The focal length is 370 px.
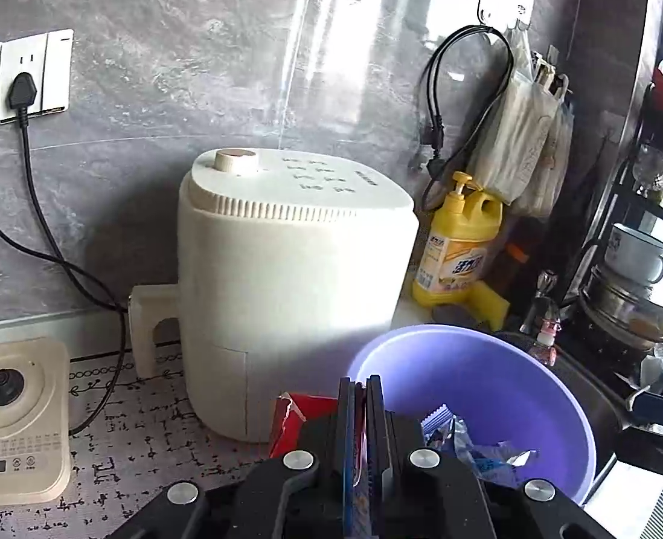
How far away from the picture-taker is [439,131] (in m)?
0.52

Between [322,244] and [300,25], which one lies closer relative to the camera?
[322,244]

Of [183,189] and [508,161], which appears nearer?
[183,189]

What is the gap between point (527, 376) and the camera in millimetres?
280

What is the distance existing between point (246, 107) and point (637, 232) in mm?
766

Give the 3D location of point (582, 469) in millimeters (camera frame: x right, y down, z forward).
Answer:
(169, 133, 182)

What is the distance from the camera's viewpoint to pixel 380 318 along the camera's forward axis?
12.68 inches

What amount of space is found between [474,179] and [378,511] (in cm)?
58.3

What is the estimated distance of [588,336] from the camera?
0.56 meters

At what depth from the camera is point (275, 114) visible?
419 millimetres

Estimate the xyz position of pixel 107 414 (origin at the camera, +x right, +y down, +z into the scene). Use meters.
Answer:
(-0.251, 0.155, 0.335)

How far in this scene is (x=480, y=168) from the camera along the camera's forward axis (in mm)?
556

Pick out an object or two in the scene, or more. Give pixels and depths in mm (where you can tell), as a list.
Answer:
- red packet [296, 421]
- white cooker [290, 300]: 269 mm

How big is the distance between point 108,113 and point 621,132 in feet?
2.72

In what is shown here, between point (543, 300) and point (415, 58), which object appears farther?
point (543, 300)

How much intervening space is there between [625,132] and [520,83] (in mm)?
261

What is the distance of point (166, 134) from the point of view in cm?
36.7

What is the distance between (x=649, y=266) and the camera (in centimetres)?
49.7
